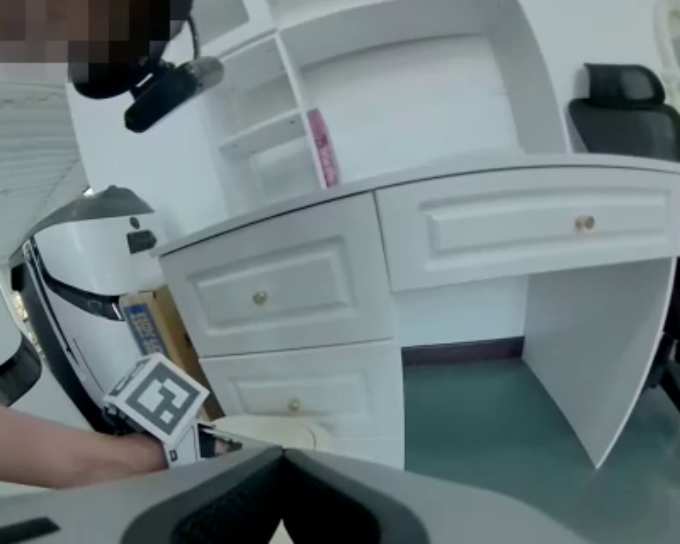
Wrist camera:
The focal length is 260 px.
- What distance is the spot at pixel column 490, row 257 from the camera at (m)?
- 0.356 meters.
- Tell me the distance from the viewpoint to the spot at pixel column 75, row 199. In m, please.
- 0.630 meters.
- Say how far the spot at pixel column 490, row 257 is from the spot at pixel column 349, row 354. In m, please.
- 0.258 meters.
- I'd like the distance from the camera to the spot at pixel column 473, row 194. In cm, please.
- 33.8 centimeters.
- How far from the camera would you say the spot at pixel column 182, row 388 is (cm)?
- 18.0 centimeters.
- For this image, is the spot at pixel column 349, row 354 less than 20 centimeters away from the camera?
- No.
